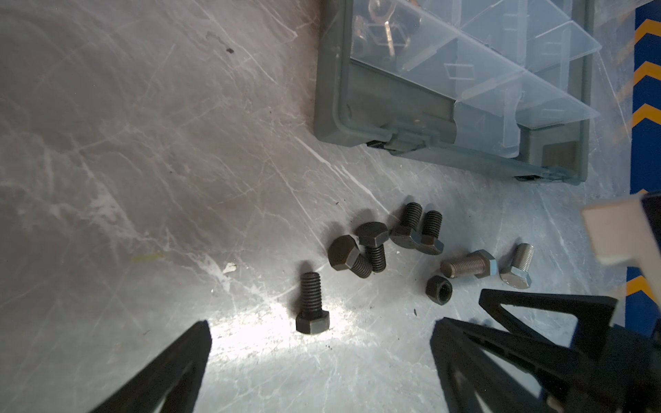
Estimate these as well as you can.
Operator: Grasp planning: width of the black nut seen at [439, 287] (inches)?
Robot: ~1.0 inches
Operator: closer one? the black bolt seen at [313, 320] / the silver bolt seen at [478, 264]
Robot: The black bolt
